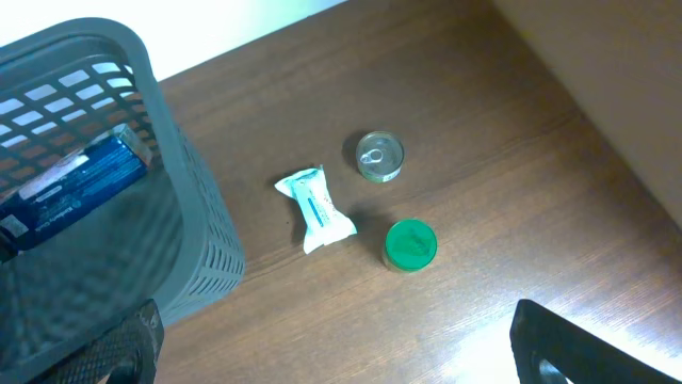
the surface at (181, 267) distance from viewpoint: 25.0 centimeters.
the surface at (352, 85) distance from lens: 61.9 centimeters.
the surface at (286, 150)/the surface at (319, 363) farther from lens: The surface at (286, 150).
